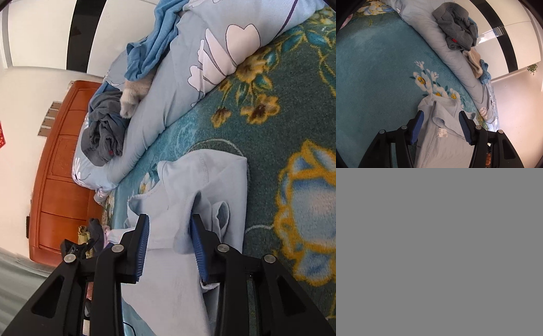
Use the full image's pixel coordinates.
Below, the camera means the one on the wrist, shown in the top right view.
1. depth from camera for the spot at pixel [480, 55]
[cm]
The range from the camera to the spot at pixel [480, 55] is 136.1 cm.
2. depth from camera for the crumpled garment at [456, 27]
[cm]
The range from the camera to the crumpled garment at [456, 27] is 23.3 cm.
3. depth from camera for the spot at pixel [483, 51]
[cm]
The range from the camera to the spot at pixel [483, 51] is 128.4 cm.
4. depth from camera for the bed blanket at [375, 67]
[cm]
The range from the camera to the bed blanket at [375, 67] is 11.2 cm.
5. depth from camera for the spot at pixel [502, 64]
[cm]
The range from the camera to the spot at pixel [502, 64] is 126.8 cm.
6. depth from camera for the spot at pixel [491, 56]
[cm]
The range from the camera to the spot at pixel [491, 56] is 127.4 cm.
